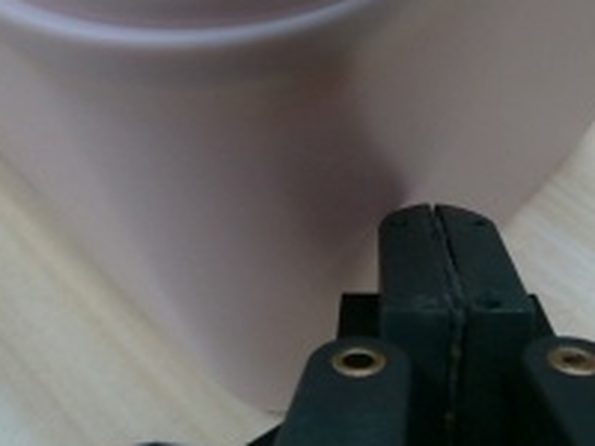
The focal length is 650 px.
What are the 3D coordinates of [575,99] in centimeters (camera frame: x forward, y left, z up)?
(16.6, -7.5, 3.3)

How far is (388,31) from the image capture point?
6.9cm

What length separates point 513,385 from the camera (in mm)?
73

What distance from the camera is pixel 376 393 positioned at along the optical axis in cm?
6.6

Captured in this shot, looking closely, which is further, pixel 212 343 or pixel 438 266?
pixel 212 343

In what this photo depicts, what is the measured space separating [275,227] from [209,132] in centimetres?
1.9

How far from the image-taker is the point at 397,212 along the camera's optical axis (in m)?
0.104

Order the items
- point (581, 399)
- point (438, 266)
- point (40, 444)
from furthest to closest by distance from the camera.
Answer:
point (40, 444) > point (438, 266) > point (581, 399)

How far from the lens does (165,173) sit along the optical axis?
0.075m

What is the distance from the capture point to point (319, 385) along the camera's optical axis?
0.221 feet

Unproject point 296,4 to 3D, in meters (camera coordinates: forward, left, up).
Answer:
(0.061, 0.000, 0.020)

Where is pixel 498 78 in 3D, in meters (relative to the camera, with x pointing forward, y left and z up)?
(0.100, -0.032, 0.023)

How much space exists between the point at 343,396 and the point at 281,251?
2.7 cm

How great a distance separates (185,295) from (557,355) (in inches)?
2.12

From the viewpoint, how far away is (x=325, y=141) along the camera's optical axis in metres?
0.076

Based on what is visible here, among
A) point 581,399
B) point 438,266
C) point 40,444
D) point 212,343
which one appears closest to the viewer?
point 581,399

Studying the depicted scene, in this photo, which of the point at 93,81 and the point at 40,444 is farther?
the point at 40,444

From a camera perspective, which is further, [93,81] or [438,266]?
[438,266]

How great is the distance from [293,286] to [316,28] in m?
0.044

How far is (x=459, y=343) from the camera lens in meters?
0.078

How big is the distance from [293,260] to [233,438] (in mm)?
81

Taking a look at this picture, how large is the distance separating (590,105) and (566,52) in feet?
0.198

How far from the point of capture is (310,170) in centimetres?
7.9
